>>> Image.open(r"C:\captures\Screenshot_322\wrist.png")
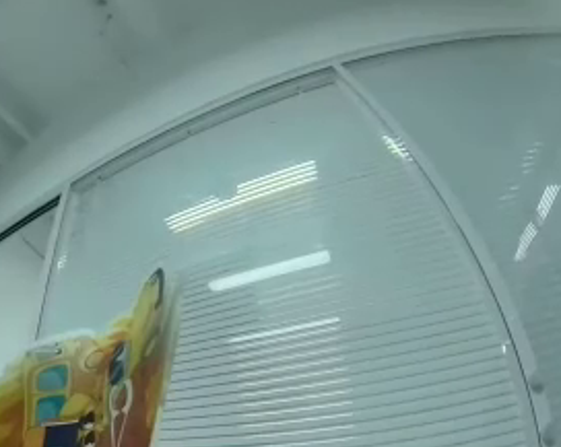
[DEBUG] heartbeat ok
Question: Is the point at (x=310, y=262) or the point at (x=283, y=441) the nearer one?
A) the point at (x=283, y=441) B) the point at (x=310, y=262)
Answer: A

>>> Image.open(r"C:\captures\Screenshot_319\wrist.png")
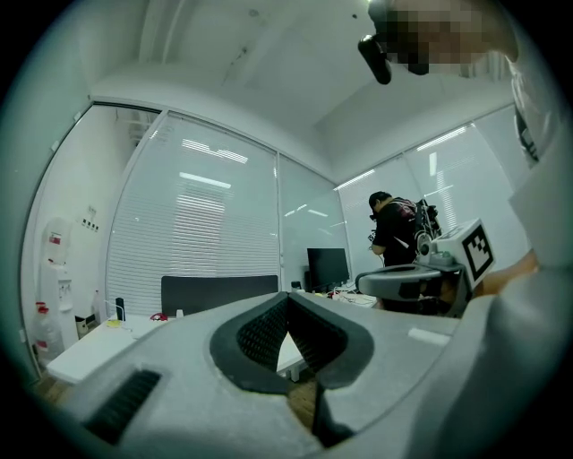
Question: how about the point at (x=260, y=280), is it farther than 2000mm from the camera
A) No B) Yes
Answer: A

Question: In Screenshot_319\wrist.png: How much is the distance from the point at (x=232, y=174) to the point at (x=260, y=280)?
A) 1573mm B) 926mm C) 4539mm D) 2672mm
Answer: B

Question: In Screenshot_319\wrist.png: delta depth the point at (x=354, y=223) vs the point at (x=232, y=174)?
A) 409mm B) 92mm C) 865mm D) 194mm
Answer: C

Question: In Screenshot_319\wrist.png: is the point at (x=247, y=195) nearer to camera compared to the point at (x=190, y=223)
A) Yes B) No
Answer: B

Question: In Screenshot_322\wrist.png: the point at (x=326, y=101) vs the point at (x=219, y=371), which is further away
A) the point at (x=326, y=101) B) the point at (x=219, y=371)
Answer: A

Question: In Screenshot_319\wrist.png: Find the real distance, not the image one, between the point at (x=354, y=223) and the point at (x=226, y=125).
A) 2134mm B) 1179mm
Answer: A

